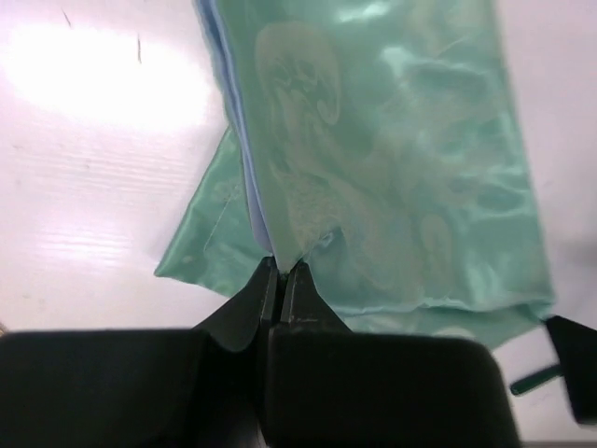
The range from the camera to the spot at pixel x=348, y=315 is 33.0 centimeters.
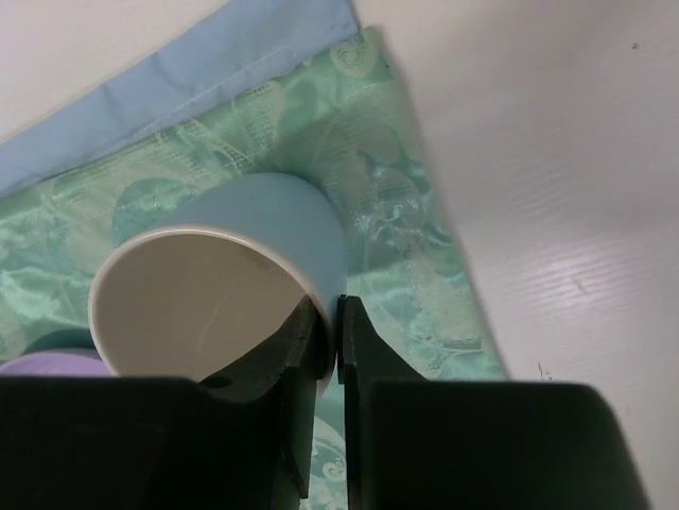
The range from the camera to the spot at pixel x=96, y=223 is 23.9 centimeters.
